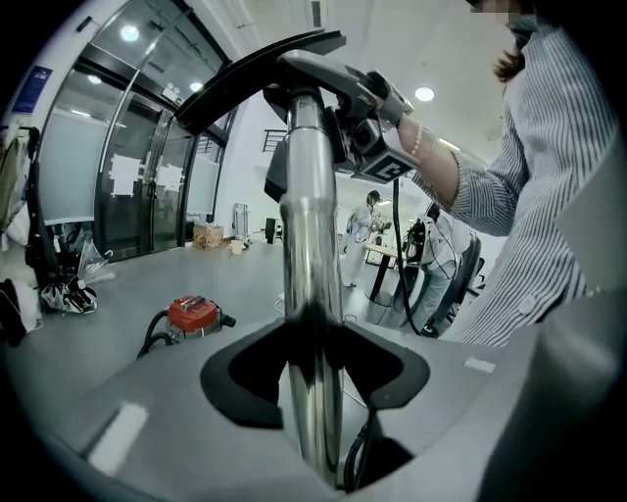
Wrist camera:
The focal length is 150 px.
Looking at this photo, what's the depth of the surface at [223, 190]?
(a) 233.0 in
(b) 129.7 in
(b) 129.7 in
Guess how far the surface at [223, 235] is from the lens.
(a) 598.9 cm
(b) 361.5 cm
(b) 361.5 cm
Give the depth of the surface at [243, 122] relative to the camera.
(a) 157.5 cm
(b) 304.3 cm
(b) 304.3 cm
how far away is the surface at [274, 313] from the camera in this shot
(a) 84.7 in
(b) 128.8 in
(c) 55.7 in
(c) 55.7 in
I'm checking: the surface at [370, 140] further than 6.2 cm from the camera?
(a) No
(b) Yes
(b) Yes
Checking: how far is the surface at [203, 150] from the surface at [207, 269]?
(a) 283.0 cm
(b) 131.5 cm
(a) 283.0 cm
